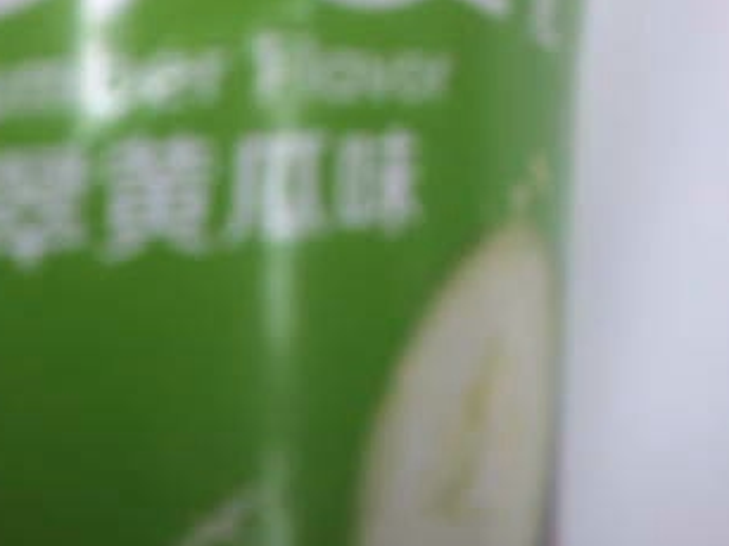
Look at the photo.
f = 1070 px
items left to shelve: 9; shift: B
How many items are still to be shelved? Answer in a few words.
9 items
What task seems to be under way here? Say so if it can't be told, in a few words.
Can't tell from this close-up
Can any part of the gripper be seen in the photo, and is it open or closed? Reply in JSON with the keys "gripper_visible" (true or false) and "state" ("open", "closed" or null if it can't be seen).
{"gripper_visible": false, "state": null}
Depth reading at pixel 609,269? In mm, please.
That's 118 mm.
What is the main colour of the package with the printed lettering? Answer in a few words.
Green
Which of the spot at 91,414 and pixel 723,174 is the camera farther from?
I'd go with pixel 723,174.
